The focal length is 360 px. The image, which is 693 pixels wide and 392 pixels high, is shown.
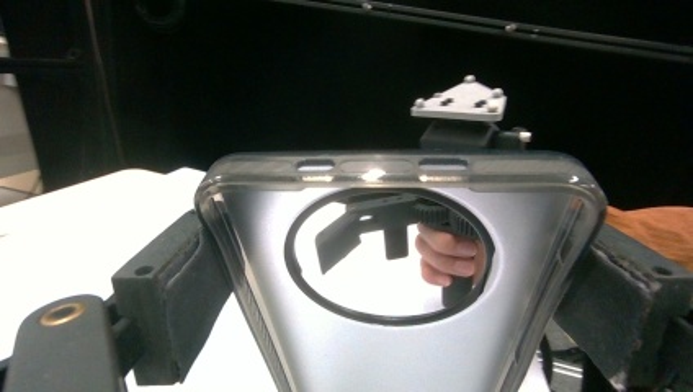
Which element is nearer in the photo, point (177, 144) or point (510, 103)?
point (510, 103)

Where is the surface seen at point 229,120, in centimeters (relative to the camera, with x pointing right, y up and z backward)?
(-44.7, 29.0, -134.8)

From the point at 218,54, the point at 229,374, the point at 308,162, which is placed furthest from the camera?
the point at 218,54

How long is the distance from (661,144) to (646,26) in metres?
0.322

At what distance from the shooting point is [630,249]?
7.0cm

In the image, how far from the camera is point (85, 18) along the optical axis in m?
1.106

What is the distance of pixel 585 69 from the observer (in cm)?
95.9

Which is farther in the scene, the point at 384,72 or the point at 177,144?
the point at 177,144

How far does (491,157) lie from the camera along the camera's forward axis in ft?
0.225

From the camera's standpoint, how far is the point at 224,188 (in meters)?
0.071

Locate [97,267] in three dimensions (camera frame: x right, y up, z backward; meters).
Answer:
(-0.225, -0.064, -0.317)

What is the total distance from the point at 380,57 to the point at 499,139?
98.1 centimetres

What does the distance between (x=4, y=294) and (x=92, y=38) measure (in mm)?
1184

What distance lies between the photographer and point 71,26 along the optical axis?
110.8 centimetres

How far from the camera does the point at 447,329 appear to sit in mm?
85

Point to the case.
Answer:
(393, 245)

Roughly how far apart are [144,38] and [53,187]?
615 mm

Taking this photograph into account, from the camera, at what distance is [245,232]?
0.248 ft
